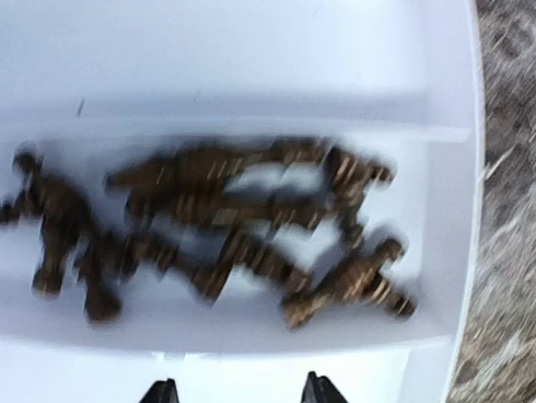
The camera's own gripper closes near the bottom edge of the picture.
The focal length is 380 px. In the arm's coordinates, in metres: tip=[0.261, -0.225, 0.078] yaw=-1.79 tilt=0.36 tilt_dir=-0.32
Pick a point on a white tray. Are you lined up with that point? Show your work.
White tray: pixel (94, 46)
Spot straight below the gripper: (235, 314)
Offset right in the image: about -0.057 m
Offset up in the image: about 0.115 m
Image right, in the arm's axes = (cos(yaw), sin(yaw)) = (cos(-1.79), sin(-1.79)) = (-0.217, -0.976)
Image up, in the arm's axes = (-sin(yaw), cos(yaw)) = (0.976, -0.217)
Move = offset right * image right + offset up * image up = -0.057 * (-0.217, -0.976) + 0.115 * (0.976, -0.217) = (0.125, 0.031) m
Target = tip + move = (0.261, -0.225) + (0.125, 0.031) = (0.386, -0.194) m
Length of the move = sqrt(0.125^2 + 0.031^2) = 0.129 m
Lined up (within 0.02 m)? 0.129 >= 0.02, so no
